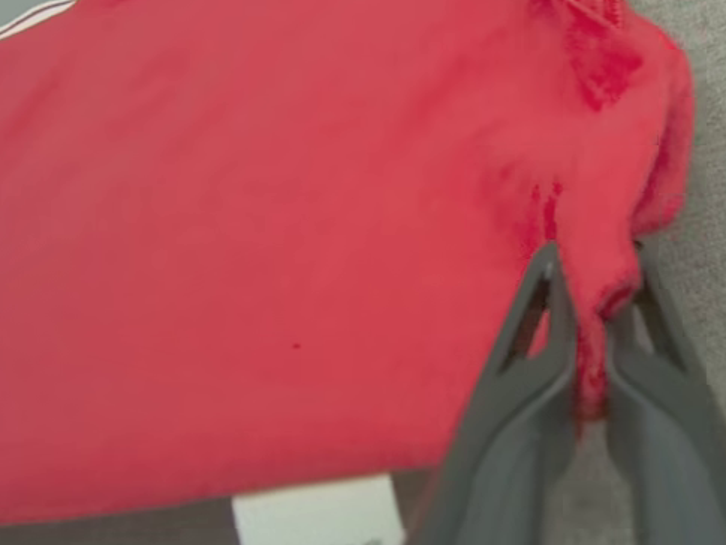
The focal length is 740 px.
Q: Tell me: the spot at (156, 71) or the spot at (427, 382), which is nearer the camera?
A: The spot at (427, 382).
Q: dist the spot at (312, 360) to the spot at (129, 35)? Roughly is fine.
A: Approx. 8 inches.
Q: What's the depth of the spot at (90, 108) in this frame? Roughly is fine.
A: Approx. 12 inches.
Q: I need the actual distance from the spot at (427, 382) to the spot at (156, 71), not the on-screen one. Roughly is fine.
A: Approx. 7 inches.
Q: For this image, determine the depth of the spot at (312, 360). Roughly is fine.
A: Approx. 7 inches.
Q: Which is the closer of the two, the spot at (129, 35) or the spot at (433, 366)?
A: The spot at (433, 366).
